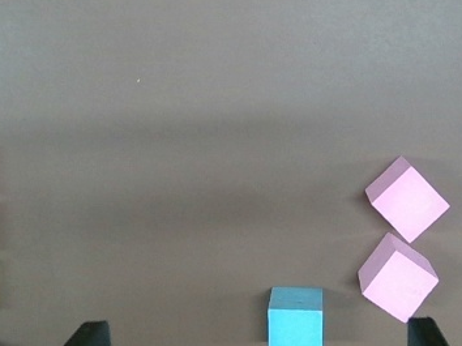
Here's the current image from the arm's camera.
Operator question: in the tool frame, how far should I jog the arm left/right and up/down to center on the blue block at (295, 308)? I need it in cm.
right: 1.6, down: 17.2
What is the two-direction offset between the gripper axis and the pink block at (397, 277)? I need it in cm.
right: 12.6, down: 13.1
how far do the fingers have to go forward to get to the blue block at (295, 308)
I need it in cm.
38.3
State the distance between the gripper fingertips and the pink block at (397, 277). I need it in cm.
41.1
